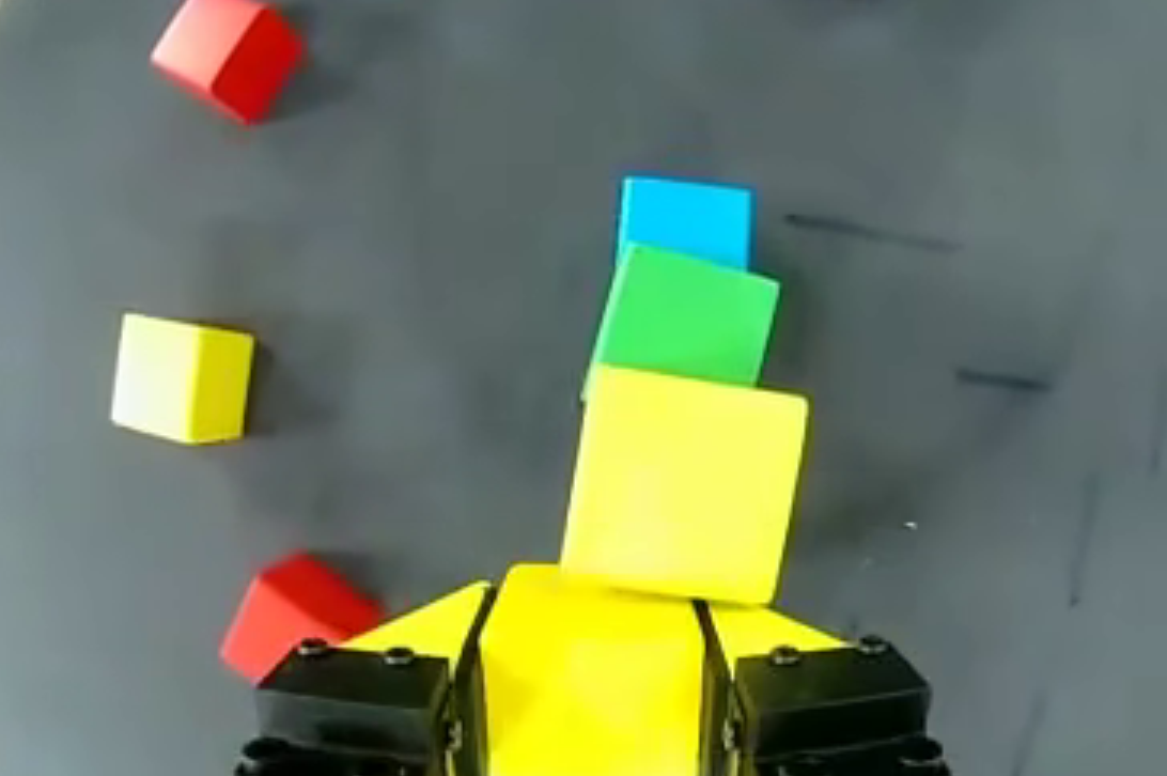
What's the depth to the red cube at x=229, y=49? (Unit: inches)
5.9 inches
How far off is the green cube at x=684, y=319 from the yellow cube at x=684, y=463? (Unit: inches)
1.4 inches
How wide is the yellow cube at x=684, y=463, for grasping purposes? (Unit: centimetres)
2.9 centimetres
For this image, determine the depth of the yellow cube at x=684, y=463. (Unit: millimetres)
88 millimetres
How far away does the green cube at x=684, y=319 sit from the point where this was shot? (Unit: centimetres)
11.8 centimetres
